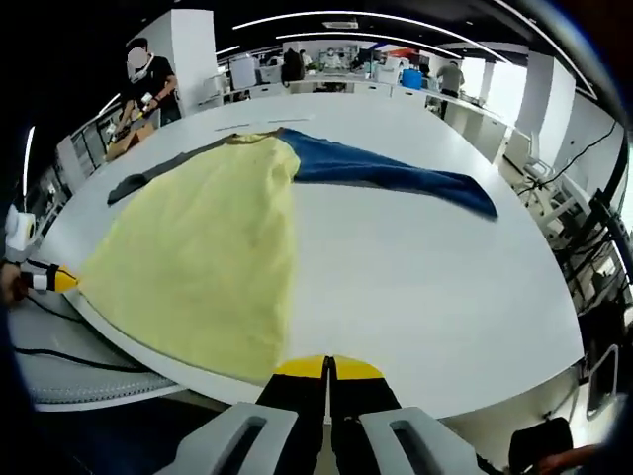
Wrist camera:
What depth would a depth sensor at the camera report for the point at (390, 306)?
~14.7 cm
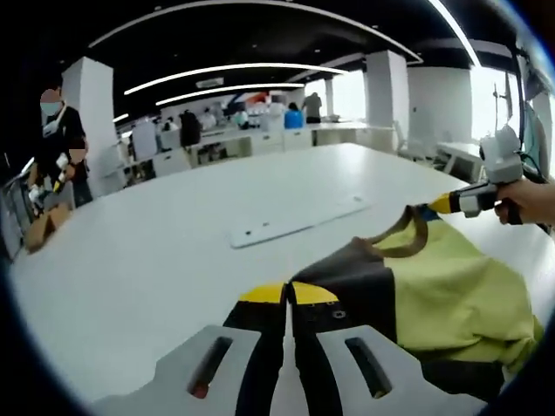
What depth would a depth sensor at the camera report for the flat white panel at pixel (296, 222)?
~30.6 cm
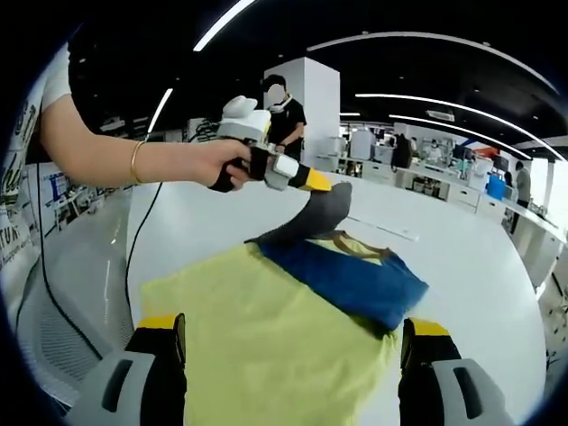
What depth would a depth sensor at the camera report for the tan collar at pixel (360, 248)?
~37.6 cm
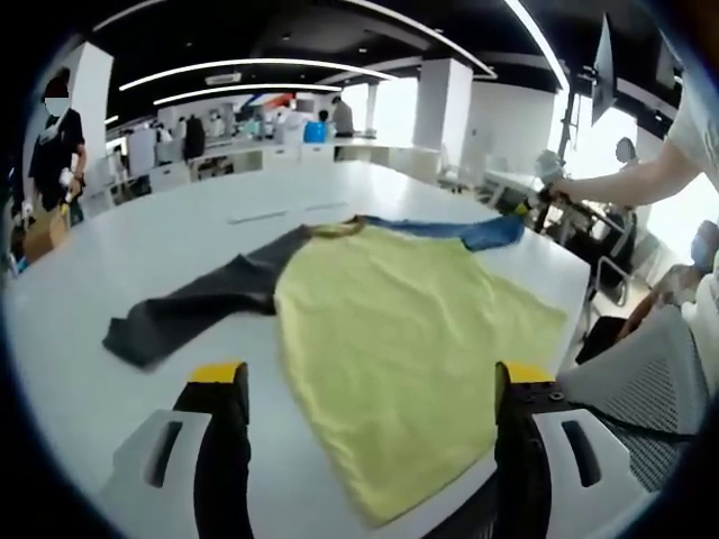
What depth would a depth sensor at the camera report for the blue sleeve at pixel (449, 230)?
~49.5 cm
